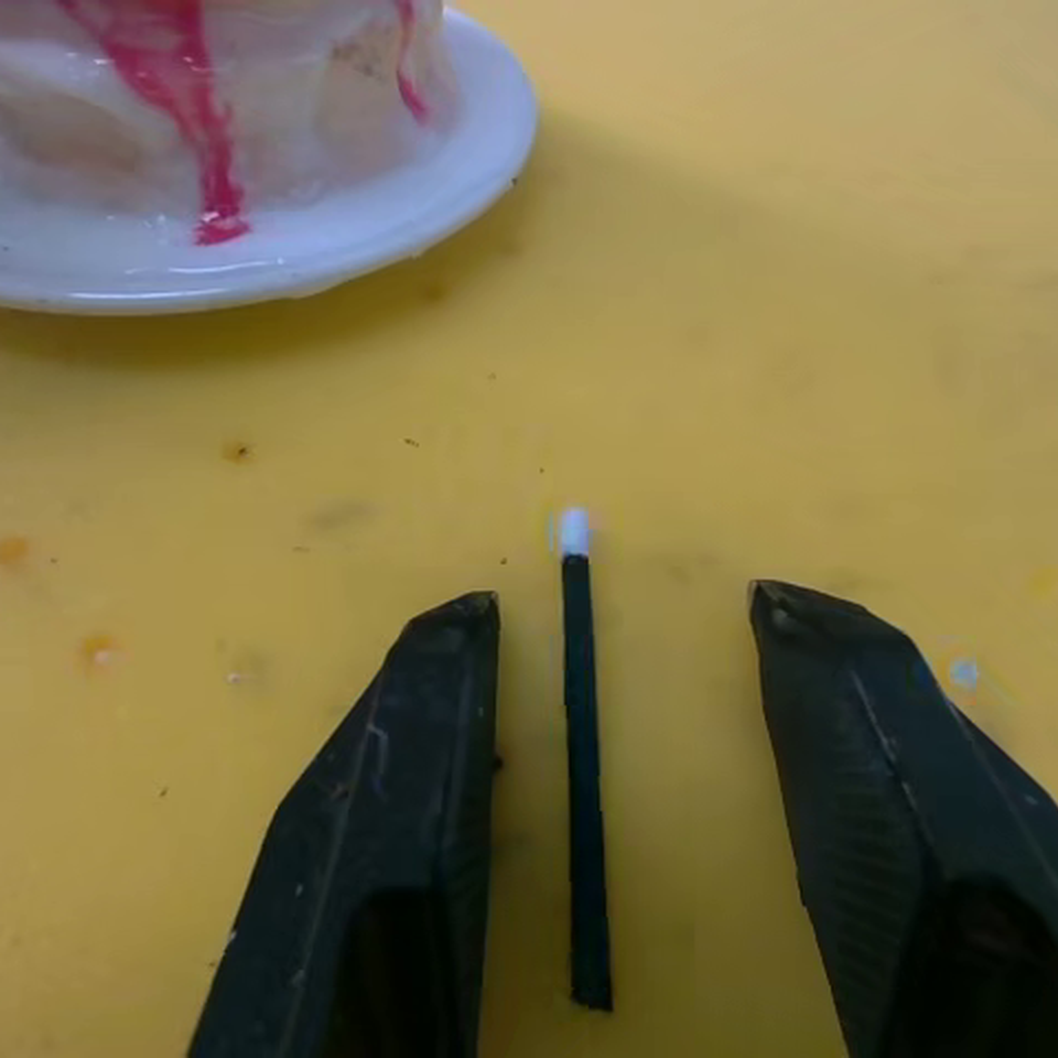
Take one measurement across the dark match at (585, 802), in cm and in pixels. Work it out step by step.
True size ≈ 5.9 cm
Endpoints: (577, 509), (592, 1007)
Size in pixels = sqrt((592 - 577)^2 + (1007 - 509)^2) = 498 px
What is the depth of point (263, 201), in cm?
12.8
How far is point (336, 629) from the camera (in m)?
0.103
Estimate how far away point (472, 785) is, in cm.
7.1
